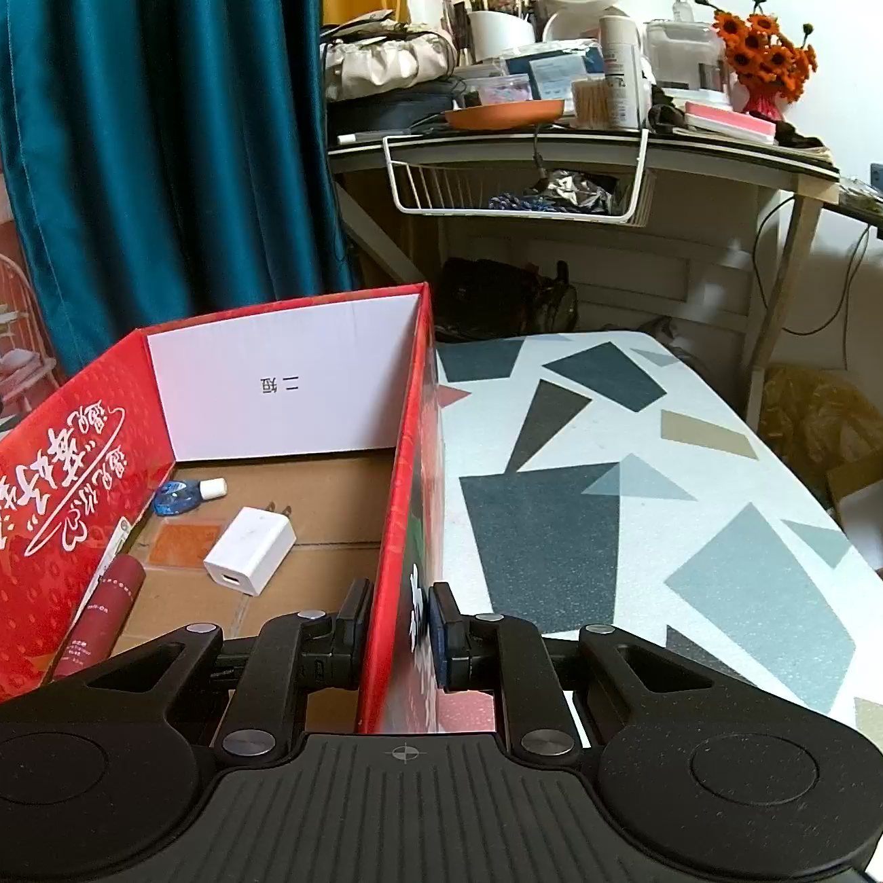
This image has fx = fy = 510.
Question: hey which is further back, the dark red tube or the small blue bottle
A: the dark red tube
B: the small blue bottle
Answer: B

Question: The white charger: how wide?
A: 53 millimeters
B: 110 millimeters
Answer: A

Question: How much distance separates the camera from the white charger?
A: 141 millimeters
B: 970 millimeters
C: 510 millimeters
D: 268 millimeters
Answer: D

